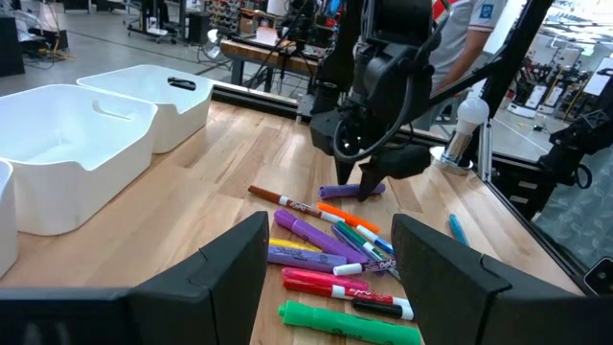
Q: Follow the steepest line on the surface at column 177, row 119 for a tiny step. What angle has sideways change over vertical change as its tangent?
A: 4 deg
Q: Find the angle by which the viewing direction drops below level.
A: 27 deg
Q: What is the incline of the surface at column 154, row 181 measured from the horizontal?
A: 0 deg
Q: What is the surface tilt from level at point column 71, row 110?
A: 87 deg
